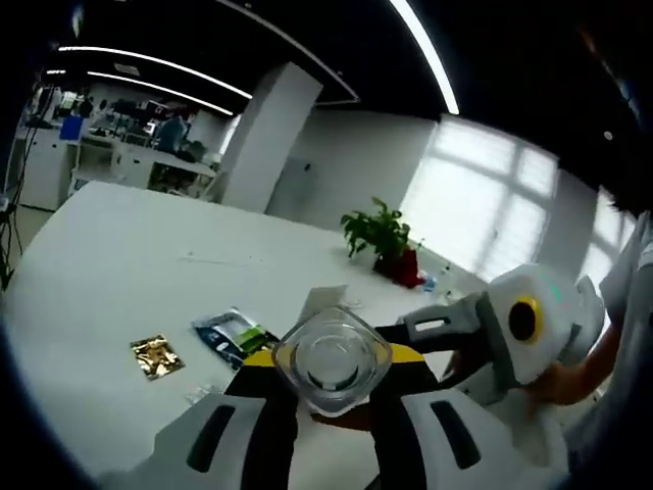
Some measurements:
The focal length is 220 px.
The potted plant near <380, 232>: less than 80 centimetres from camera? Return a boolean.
False
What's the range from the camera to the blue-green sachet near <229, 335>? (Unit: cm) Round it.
31 centimetres.
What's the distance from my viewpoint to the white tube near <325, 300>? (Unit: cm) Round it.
21 centimetres.
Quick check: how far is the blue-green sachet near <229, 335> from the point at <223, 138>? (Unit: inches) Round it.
264 inches.
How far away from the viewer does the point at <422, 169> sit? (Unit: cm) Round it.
239 centimetres.
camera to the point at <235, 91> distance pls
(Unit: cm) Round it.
390 centimetres.
